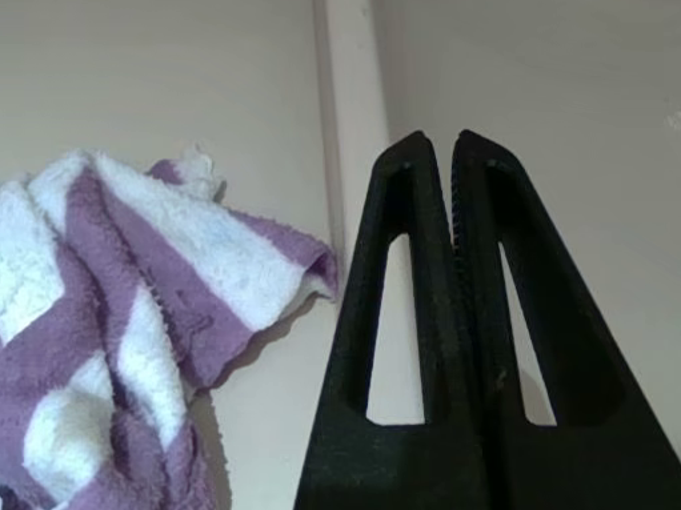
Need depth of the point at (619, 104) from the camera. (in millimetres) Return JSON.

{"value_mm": 394}

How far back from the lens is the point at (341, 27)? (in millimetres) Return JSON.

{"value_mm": 265}

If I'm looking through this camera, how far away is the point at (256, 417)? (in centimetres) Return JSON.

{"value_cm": 26}

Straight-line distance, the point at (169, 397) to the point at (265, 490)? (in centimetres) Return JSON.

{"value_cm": 4}

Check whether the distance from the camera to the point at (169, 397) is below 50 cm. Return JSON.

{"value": true}

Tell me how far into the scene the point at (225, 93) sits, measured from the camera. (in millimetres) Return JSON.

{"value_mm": 345}

